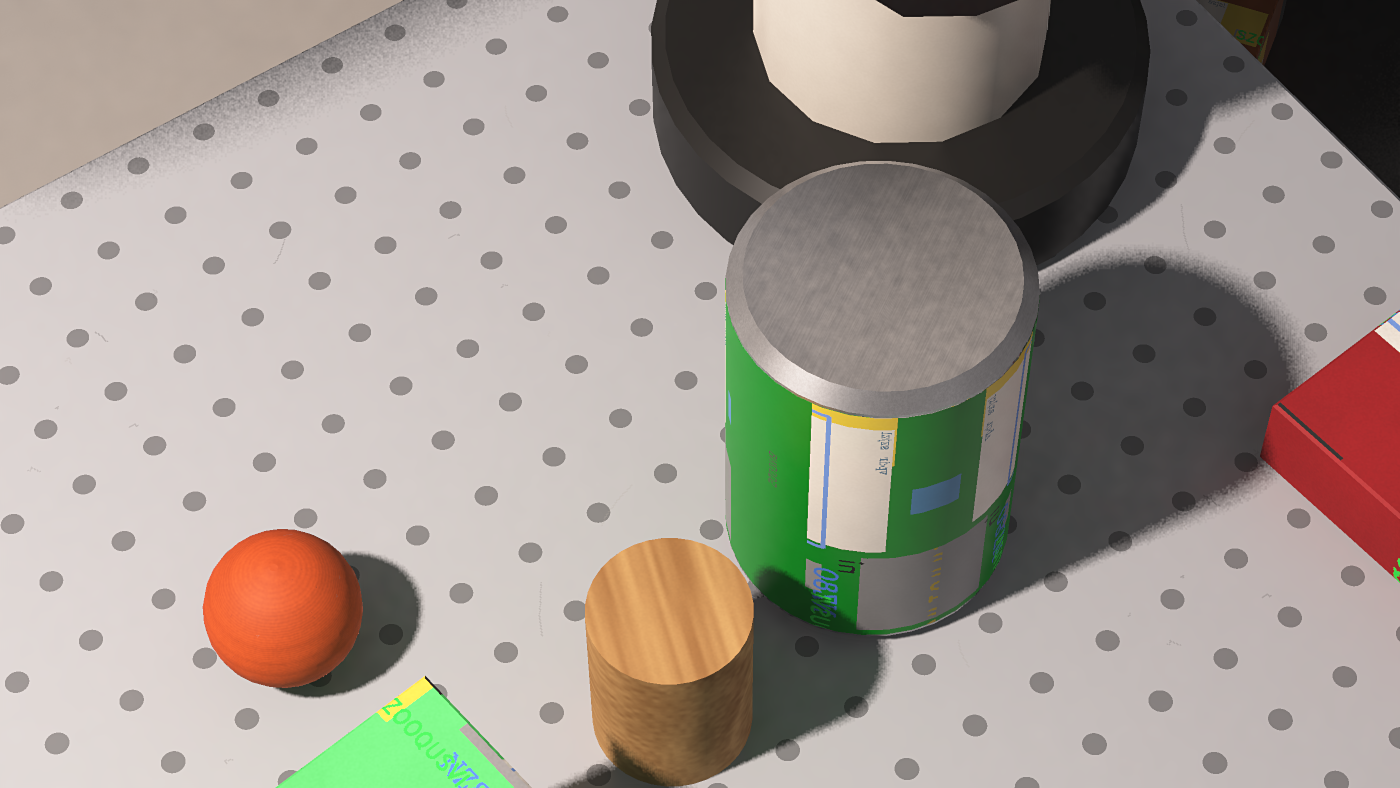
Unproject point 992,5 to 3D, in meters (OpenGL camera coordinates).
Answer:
(0.073, 0.097, -0.802)

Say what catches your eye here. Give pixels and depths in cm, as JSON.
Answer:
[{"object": "cylinder", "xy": [670, 661], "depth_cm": 76.3}]

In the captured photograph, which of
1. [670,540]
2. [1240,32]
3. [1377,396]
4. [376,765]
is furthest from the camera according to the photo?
[1240,32]

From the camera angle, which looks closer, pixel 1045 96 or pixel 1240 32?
pixel 1045 96

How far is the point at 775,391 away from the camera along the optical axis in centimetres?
74.7

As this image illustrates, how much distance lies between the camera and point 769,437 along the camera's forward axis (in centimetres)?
76.6

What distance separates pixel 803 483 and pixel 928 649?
77mm

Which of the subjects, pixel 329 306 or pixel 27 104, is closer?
pixel 329 306

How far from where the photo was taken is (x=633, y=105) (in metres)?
0.925

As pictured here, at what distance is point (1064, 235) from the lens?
2.902 ft

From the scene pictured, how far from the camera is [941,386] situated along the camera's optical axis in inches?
29.05

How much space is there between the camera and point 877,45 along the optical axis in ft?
2.752

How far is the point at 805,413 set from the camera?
29.36 inches

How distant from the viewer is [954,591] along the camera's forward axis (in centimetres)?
81.6

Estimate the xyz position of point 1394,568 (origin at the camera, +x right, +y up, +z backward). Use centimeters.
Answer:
(17.9, -4.5, -83.2)

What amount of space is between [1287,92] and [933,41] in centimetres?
14.0

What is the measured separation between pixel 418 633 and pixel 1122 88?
24.3cm
